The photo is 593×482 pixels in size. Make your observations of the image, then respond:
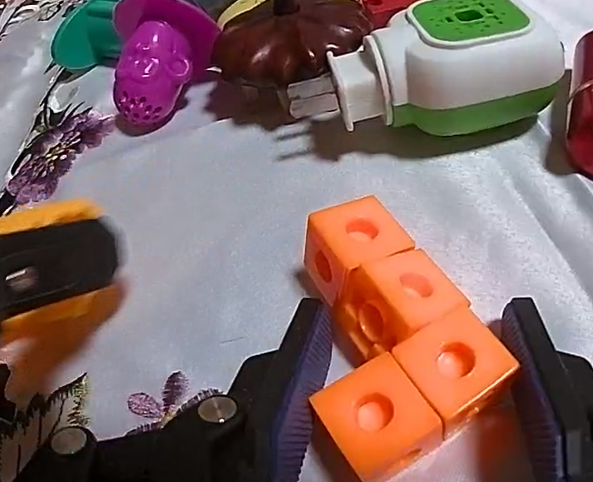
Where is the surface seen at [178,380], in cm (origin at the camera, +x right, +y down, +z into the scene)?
(-3.3, 3.8, 13.4)

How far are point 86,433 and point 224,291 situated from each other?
2.90 inches

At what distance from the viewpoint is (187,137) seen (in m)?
0.206

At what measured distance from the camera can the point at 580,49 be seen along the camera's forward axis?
0.537 ft

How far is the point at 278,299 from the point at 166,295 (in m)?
0.037

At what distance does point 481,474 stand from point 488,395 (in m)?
0.020

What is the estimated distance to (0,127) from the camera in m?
0.269

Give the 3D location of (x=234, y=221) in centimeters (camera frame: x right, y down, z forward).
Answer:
(-2.1, -0.6, 17.0)

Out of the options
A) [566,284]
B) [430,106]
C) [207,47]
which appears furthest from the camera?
[207,47]

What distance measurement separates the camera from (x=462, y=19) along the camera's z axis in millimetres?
155

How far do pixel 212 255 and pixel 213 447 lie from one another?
0.089m

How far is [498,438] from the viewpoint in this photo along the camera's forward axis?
0.338 ft

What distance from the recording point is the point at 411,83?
0.490 ft

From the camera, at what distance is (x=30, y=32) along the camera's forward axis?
0.361 metres

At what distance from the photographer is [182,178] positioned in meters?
0.190

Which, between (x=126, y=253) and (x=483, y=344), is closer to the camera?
(x=483, y=344)

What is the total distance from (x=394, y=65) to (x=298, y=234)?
60mm

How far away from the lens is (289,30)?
0.180 meters

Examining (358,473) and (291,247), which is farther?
(291,247)

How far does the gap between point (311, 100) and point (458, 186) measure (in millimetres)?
61

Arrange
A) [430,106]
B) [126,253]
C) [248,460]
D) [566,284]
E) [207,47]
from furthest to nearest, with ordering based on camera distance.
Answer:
1. [207,47]
2. [126,253]
3. [430,106]
4. [566,284]
5. [248,460]

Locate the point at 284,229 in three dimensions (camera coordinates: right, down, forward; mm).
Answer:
(-4, -4, 162)

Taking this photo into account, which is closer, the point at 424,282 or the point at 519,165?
the point at 424,282
